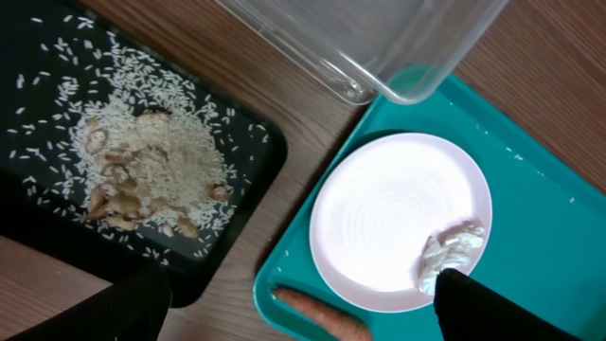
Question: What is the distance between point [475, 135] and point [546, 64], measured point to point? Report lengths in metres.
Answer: 0.101 m

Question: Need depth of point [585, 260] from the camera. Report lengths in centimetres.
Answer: 36.2 cm

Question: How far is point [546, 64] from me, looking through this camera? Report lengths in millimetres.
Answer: 308 mm

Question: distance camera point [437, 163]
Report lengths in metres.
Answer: 0.303 m

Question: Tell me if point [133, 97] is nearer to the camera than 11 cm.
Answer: no

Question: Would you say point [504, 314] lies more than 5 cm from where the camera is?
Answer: yes

